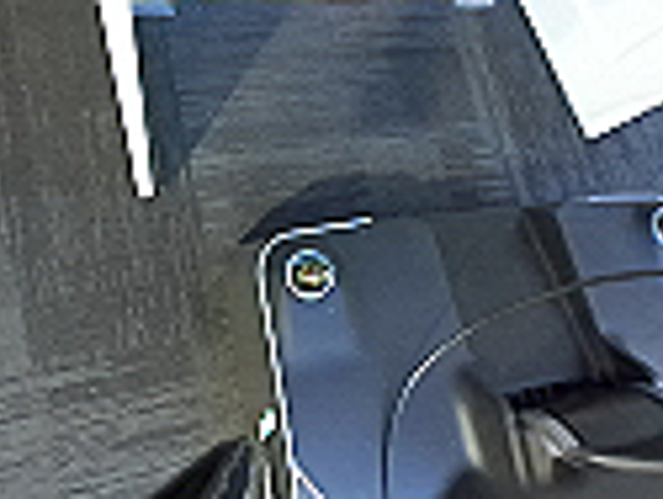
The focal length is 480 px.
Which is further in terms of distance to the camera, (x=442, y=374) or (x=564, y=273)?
(x=564, y=273)

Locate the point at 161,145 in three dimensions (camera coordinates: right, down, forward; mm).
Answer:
(-282, -172, 780)

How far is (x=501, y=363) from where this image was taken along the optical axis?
59.0 centimetres

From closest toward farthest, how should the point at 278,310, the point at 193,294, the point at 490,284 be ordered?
1. the point at 278,310
2. the point at 490,284
3. the point at 193,294

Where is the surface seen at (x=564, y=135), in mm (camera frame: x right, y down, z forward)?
(511, -250, 1076)

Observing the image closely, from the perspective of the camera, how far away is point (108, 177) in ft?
2.44

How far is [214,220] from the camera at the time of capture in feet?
2.58

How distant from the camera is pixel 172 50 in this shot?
820 mm

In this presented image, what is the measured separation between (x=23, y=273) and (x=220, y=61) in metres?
0.48

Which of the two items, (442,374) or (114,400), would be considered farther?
(114,400)

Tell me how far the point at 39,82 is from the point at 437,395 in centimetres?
75.0

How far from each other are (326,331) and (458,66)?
741 mm

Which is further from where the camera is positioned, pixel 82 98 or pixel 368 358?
pixel 82 98

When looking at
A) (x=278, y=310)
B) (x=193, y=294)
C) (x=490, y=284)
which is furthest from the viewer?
(x=193, y=294)

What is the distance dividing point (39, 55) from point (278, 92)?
0.39m

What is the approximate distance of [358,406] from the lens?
19.61 inches

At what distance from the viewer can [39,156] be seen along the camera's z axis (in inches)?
28.12

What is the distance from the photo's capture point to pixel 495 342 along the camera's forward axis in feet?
1.97

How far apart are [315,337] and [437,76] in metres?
0.70

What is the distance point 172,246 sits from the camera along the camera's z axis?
753mm

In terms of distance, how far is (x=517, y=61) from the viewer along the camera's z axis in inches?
42.26

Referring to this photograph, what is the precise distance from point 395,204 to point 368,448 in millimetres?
513

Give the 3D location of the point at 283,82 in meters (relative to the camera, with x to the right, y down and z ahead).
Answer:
(-0.088, -0.307, 0.877)
